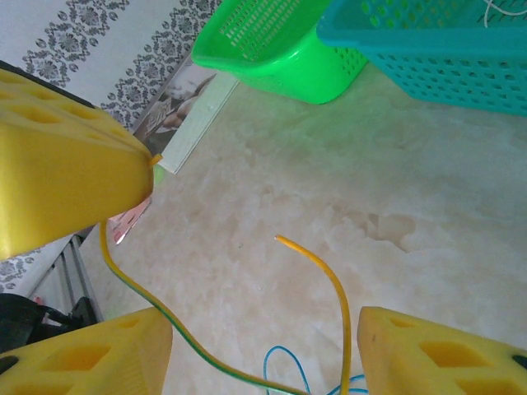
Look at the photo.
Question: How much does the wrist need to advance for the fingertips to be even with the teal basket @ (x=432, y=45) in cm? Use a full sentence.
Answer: The approach depth from the fingertips to the teal basket @ (x=432, y=45) is about 12.0 cm.

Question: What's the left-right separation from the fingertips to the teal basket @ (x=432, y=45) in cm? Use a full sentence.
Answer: Compared with the fingertips, the teal basket @ (x=432, y=45) sits off to the side by 9.0 cm to the right.

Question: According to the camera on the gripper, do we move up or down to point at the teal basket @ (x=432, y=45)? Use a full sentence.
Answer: Going by the hand-eye camera, the hand must shift toward the teal basket @ (x=432, y=45) up.

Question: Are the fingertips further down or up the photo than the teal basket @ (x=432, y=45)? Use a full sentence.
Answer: In the photo, the fingertips appear further down.

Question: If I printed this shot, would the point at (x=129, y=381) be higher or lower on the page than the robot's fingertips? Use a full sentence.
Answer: In the shot, the point at (x=129, y=381) appears lower than the robot's fingertips.

